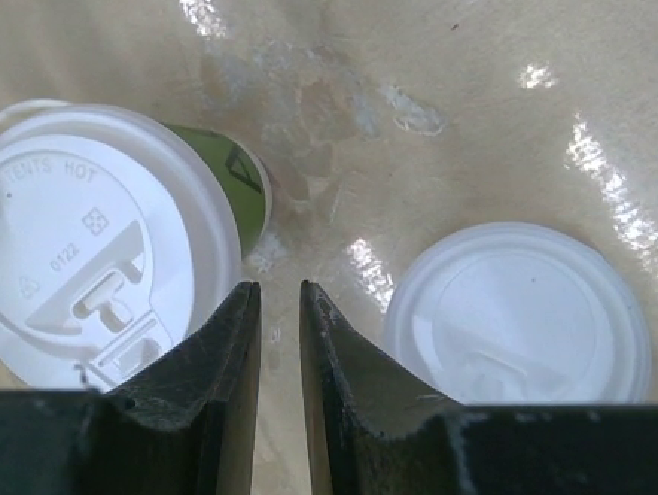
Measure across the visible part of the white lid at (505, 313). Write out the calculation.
Physical size ≈ 9.0 cm
Edge pixels: (387, 313), (640, 313)
Size in pixels = 640 − 387 = 253 px
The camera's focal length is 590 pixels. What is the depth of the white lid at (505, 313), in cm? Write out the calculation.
Distance = focal length × physical size ÷ size in pixels = 590 × 9.0 ÷ 253 = 21.0 cm
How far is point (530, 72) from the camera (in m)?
0.23
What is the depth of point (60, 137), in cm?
15.9
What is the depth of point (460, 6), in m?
0.23
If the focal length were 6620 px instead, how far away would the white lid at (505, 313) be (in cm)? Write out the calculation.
Distance = focal length × physical size ÷ size in pixels = 6620 × 9.0 ÷ 253 = 235.5 cm
